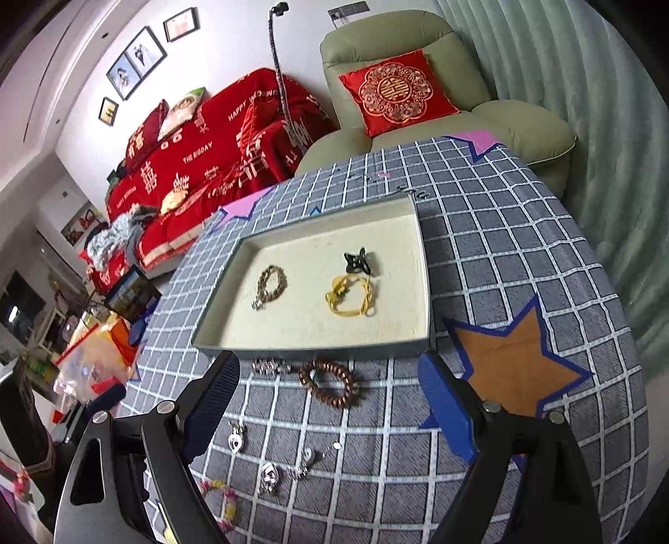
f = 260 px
Query: Work out how far point (324, 427) is from the camera's viewpoint. Answer in centimeters. A rough figure will do.
Result: 21 cm.
Query: Report the depth value at point (147, 314). Answer in centimeters. A rough figure will do.
Result: 70 cm.
Query: What's the length of the vector from point (157, 442) to point (307, 277)? Answer in centimeters. A rough figure will do.
Result: 29 cm.
Query: In terms of distance to the camera, which is greater: point (430, 427) or point (157, 442)?
Result: Point (430, 427).
Query: Could you work out the distance between point (324, 427) and point (496, 244)? Answer in centimeters. A rough figure will do.
Result: 27 cm.
Query: What distance separates point (496, 244) from the camera? Answer in centimeters. A rough figure will do.
Result: 25 cm.
Query: what is distance of point (307, 277) to the camera
Answer in centimeters. A rough figure will do.
Result: 34 cm.
Query: How far does the camera sit from point (346, 327)? Answer in centimeters. A rough figure will do.
Result: 27 cm.
